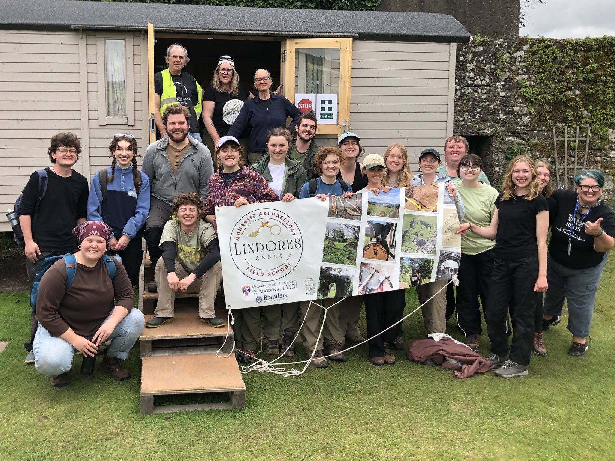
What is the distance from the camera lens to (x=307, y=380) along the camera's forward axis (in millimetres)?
4292

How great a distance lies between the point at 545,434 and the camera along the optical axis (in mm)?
3572

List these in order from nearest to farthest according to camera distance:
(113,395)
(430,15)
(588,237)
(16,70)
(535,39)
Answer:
(113,395)
(588,237)
(16,70)
(430,15)
(535,39)

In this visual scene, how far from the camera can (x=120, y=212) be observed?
455cm

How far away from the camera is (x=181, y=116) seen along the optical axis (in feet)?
15.5

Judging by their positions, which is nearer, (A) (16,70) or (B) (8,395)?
(B) (8,395)

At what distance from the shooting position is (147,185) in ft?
15.3

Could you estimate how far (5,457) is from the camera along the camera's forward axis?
3.12m

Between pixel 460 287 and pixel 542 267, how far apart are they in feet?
2.94

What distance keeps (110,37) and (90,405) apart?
4916 mm

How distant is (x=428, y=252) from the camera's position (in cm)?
466

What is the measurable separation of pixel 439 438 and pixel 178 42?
7.84m

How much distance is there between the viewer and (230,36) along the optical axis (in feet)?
22.5

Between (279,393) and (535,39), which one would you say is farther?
(535,39)

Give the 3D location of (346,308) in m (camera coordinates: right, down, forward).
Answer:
(0.36, 0.72, 4.82)

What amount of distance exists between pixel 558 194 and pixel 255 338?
3076 millimetres

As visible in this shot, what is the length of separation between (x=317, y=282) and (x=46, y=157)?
4472mm

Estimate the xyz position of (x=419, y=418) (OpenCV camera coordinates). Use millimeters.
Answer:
(795, 1338, 3752)

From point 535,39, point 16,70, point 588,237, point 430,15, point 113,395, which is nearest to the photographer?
point 113,395

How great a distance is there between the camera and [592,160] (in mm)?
10678

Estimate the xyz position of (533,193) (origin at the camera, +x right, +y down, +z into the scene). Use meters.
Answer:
(1.87, -0.31, 4.32)

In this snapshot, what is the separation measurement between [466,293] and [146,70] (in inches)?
193

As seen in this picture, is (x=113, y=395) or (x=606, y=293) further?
(x=606, y=293)
